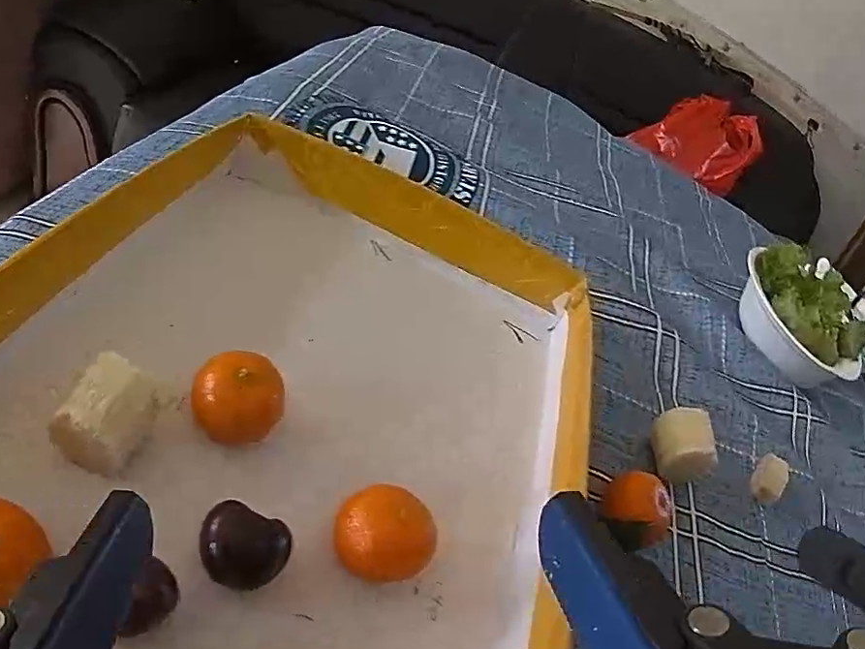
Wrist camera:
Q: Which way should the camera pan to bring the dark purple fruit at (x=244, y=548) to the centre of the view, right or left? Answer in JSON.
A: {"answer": "left"}
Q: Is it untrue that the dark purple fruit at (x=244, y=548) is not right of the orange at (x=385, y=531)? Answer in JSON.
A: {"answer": "no"}
